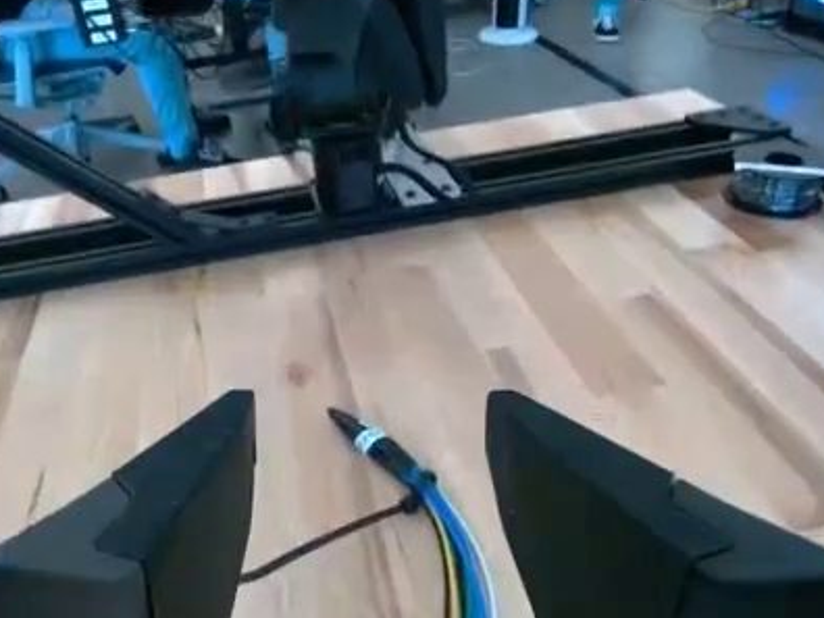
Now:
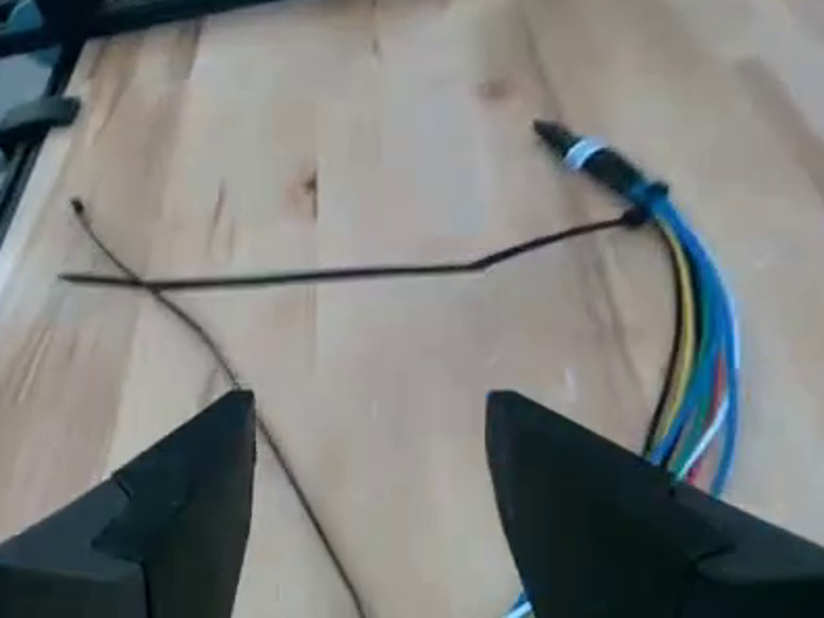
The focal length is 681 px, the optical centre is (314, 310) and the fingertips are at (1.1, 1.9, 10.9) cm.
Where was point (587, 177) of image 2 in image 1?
[373, 462]
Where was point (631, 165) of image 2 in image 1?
[407, 453]
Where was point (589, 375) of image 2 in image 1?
out of view
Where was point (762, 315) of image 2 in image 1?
[514, 598]
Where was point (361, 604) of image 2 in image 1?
out of view
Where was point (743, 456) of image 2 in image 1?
out of view
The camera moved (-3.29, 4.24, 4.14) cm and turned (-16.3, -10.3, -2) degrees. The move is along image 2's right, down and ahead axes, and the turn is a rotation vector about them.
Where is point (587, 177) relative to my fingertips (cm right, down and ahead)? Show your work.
In image 1: (373, 462)
Lens distortion: small
Without the rotation = (373, 462) rotated by (16.3, 10.3, 2) degrees = (496, 271)
Parallax in y = 271 − 177 = 94 px
Pixels from centre = 271 − 310 = -39 px
Depth = (focal length × move down − pixels from centre × move ahead) ÷ parallax = (681 × 4.24 − (-39) × 4.14) ÷ 94 = (2887.44 − (-161.46)) ÷ 94 = 3048.9 ÷ 94 = 32.4 cm
Right of the camera = (x − centre x) × depth ÷ focal length = (587 − 314) × 32.4 ÷ 681 = 13.0 cm
Down from the camera = (y − centre y) × depth ÷ focal length = (177 − 310) × 32.4 ÷ 681 = -6.3 cm
From the fingertips = (right, down, depth) − fingertips = (13.0, -6.3, 32.4) − (1.1, 1.9, 10.9) = (11.9, -8.2, 21.5) cm
If I closed now, would that point be between the fingertips? no
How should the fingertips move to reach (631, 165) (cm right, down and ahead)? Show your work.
In image 1: (407, 453)
Lens distortion: small
Without the rotation = (407, 453) rotated by (16.3, 10.3, 2) degrees = (532, 264)
Parallax in x = 532 − 631 = -99 px
Pixels from centre = 532 − 314 = 218 px
Depth = (focal length × move right − pixels from centre × move ahead) ÷ parallax = (681 × (-3.29) − 218 × 4.14) ÷ (-99) = (-2240.49 − 902.52) ÷ (-99) = -3143.01 ÷ (-99) = 31.7 cm
Right of the camera ≈ 14.9 cm
Down from the camera ≈ -6.8 cm
From the fingertips = (right, down, depth) − fingertips = (14.9, -6.8, 31.7) − (1.1, 1.9, 10.9) = (13.8, -8.7, 20.8) cm
If I closed now, would that point be between the fingertips? no
